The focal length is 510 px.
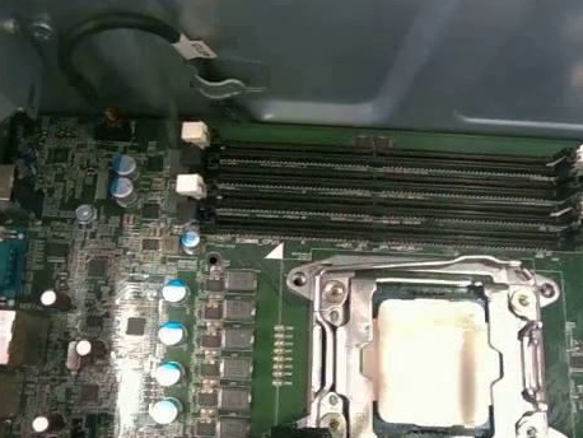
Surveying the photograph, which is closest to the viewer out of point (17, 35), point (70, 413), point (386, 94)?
point (17, 35)

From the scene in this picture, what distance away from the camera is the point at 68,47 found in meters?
0.152

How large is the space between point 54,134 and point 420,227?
150 mm

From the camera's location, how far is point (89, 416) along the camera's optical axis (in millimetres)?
171

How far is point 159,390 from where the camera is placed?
17.4cm

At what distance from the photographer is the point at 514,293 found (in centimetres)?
18.7

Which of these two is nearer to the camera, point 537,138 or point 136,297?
point 136,297

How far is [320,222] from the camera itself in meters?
0.194

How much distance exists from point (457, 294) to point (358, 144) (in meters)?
0.070

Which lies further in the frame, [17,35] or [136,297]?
[136,297]

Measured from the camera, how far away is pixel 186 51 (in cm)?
16.6

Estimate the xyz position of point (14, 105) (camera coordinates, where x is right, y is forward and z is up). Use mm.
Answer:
(-83, 150, 34)

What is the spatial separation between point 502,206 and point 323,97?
0.267 ft

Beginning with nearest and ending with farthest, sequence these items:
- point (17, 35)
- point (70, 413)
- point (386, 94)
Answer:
point (17, 35), point (70, 413), point (386, 94)

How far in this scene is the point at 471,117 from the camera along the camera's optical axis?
0.204 metres

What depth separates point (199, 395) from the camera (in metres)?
0.174

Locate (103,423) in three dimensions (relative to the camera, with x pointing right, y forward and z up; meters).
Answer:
(-0.067, 0.171, -0.072)

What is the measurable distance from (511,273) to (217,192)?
0.116 metres

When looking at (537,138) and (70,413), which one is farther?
(537,138)

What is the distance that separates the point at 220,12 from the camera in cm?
15.2

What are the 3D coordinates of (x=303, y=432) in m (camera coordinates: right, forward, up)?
(0.004, 0.150, -0.065)

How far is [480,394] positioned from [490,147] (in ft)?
0.319

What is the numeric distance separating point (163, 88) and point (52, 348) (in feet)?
0.339
